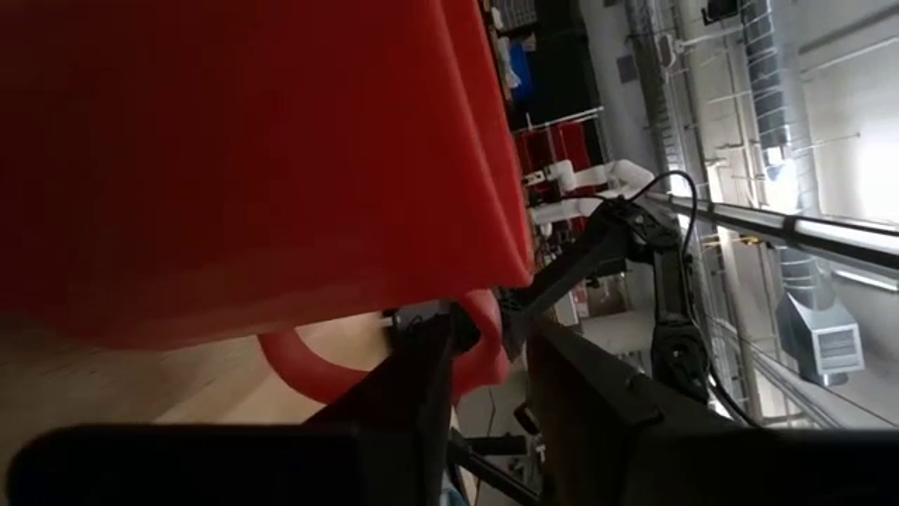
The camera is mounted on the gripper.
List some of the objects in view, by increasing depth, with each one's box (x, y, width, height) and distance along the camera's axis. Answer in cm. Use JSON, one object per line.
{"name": "white pipe", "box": [545, 160, 108, 38], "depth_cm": 208.3}
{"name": "metal air duct", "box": [740, 0, 118, 385], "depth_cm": 288.9}

